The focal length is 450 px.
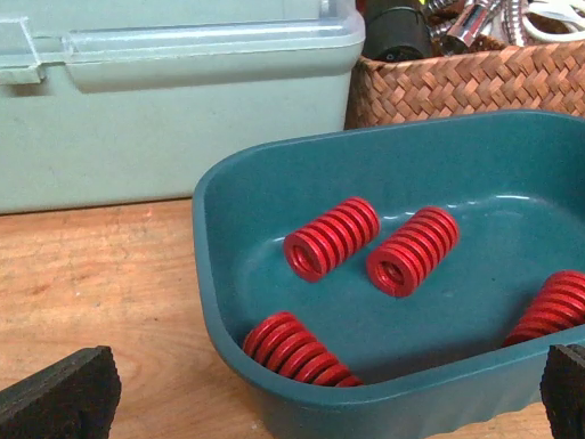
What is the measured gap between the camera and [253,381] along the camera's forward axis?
13.4cm

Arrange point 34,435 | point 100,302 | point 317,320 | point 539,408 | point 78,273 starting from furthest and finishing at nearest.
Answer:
point 78,273
point 100,302
point 317,320
point 539,408
point 34,435

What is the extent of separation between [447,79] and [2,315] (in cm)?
30.9

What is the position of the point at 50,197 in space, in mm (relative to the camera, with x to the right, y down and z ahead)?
(-161, -15, 308)

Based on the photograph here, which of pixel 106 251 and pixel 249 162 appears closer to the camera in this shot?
pixel 249 162

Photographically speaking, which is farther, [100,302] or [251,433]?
[100,302]

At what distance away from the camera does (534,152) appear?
27.9 centimetres

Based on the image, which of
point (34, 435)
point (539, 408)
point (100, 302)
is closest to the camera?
point (34, 435)

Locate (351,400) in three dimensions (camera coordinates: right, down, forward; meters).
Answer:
(0.017, 0.051, 0.126)

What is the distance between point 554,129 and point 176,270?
0.250 m

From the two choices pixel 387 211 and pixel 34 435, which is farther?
pixel 387 211

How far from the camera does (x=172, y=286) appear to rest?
10.15 inches

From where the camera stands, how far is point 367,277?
250 mm

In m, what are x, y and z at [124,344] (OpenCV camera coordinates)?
(-0.083, 0.062, 0.227)

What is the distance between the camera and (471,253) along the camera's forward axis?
0.261m

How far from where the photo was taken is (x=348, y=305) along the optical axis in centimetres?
23.5

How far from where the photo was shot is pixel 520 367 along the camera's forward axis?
140 millimetres

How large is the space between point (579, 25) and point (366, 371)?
1.141ft

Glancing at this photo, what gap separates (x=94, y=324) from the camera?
0.240m

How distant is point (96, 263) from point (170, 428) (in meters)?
0.125

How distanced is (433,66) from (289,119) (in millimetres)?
108

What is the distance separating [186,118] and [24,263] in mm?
133

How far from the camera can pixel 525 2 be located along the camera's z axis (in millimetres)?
359
